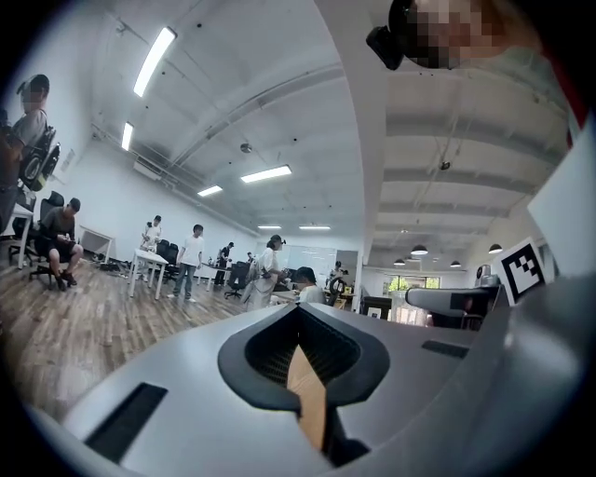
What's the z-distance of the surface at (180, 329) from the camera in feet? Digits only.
4.6
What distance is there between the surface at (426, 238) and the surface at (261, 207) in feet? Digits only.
24.3
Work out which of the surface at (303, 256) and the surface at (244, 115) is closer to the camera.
surface at (244, 115)
